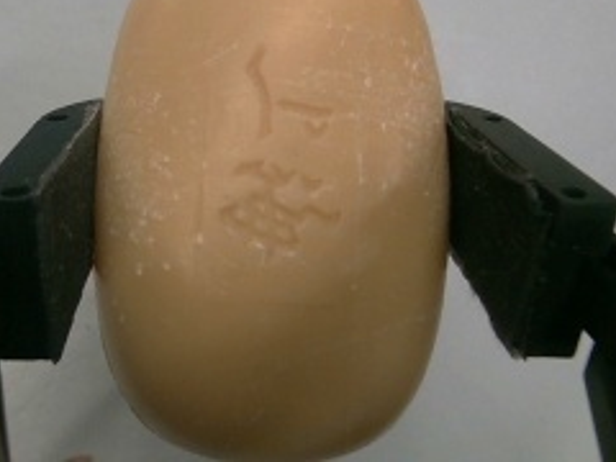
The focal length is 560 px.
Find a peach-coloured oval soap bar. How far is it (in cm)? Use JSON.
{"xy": [273, 173], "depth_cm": 7.6}
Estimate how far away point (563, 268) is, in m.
0.07
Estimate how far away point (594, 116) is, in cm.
17.1
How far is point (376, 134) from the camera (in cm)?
8.0
